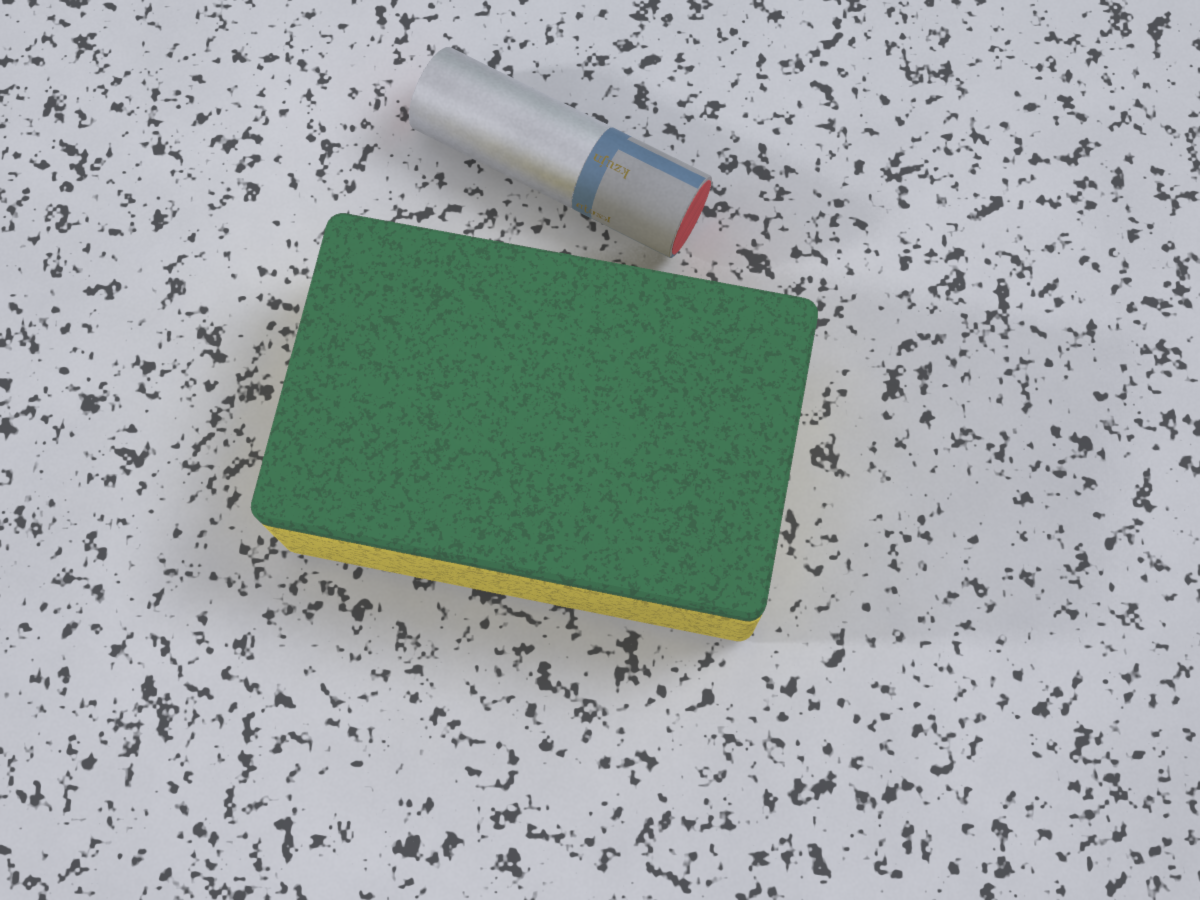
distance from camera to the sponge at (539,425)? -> ~12.6 inches.
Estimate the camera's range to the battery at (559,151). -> ~13.9 inches.
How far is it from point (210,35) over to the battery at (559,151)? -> ~3.9 inches.
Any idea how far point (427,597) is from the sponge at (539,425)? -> ~2.1 inches.
